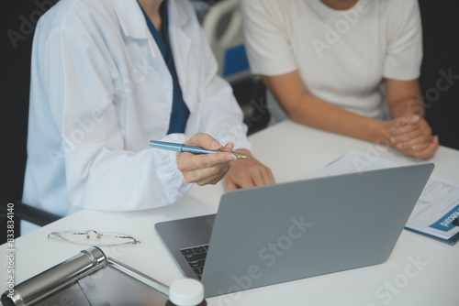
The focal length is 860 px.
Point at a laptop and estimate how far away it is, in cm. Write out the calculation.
Pixel: (296, 229)
Edge pixels: (174, 256), (417, 199)
Span in pixels = √((417 − 174)² + (256 − 199)²) = 250 px
Real span ≈ 31.3 cm
Depth = focal length × real span ÷ span in pixels = 860 × 31.3 ÷ 250 = 107.7 cm
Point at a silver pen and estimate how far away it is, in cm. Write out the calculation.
Pixel: (188, 148)
Edge pixels: (150, 143), (248, 157)
Span in pixels = √((248 − 150)² + (157 − 143)²) = 99 px
Real span ≈ 13.3 cm
Depth = focal length × real span ÷ span in pixels = 860 × 13.3 ÷ 99 = 115.5 cm
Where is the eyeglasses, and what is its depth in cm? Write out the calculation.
Pixel: (94, 238)
Edge pixels: (48, 235), (139, 242)
Span in pixels = √((139 − 48)² + (242 − 235)²) = 91 px
Real span ≈ 12.8 cm
Depth = focal length × real span ÷ span in pixels = 860 × 12.8 ÷ 91 = 121.0 cm
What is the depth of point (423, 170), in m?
1.088
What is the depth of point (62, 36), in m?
1.280
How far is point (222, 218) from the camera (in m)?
0.997
